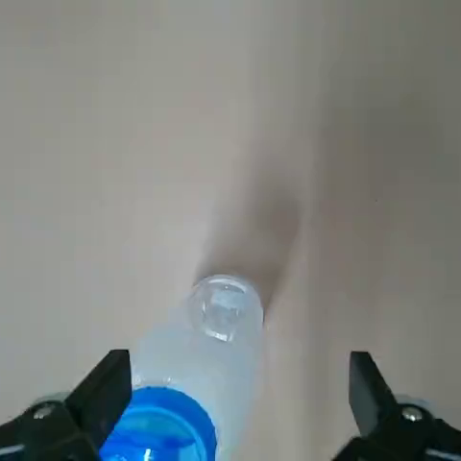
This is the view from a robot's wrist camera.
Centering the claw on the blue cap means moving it 39 mm to the left and 46 mm down.
